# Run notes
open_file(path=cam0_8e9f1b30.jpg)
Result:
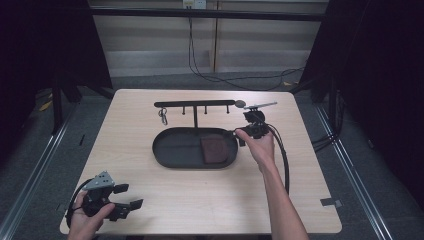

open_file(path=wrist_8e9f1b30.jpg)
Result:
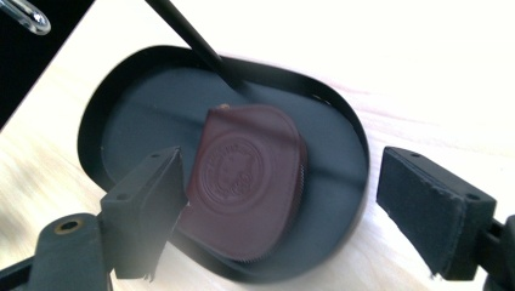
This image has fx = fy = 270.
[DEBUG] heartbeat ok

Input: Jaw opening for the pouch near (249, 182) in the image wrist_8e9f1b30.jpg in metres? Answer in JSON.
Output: {"answer_m": 0.082}
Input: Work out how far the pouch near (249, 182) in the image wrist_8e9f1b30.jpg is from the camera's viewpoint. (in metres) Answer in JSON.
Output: {"answer_m": 0.179}
